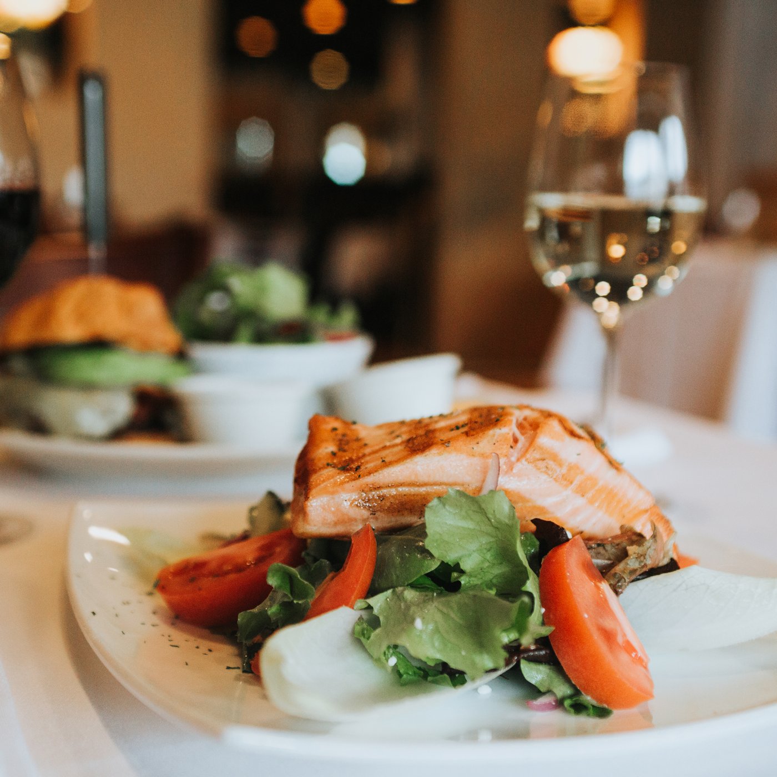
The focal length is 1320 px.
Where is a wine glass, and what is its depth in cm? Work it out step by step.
Location: (615, 196)
Endpoints: (602, 435), (627, 65)
Apparent size = √((627 − 602)² + (435 − 65)²) = 371 px
Real size ≈ 19.1 cm
Depth = focal length × real size ÷ apparent size = 1320 × 19.1 ÷ 371 = 68.0 cm
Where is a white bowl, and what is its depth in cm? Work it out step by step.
Location: (285, 359)
Endpoints: (192, 359), (367, 359)
Apparent size = 367 − 192 = 175 px
Real size ≈ 10.9 cm
Depth = focal length × real size ÷ apparent size = 1320 × 10.9 ÷ 175 = 82.2 cm
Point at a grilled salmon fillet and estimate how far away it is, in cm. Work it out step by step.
Location: (462, 460)
Endpoints: (297, 470), (649, 492)
Apparent size = √((649 − 297)² + (492 − 470)²) = 353 px
Real size ≈ 13.0 cm
Depth = focal length × real size ÷ apparent size = 1320 × 13.0 ÷ 353 = 48.6 cm
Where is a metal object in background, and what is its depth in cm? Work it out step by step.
Location: (94, 167)
Endpoints: (91, 72), (97, 271)
Apparent size = √((97 − 91)² + (271 − 72)²) = 199 px
Real size ≈ 11.5 cm
Depth = focal length × real size ÷ apparent size = 1320 × 11.5 ÷ 199 = 76.3 cm
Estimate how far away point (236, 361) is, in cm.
80.7
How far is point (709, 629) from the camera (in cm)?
45.3
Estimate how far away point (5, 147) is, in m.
0.607
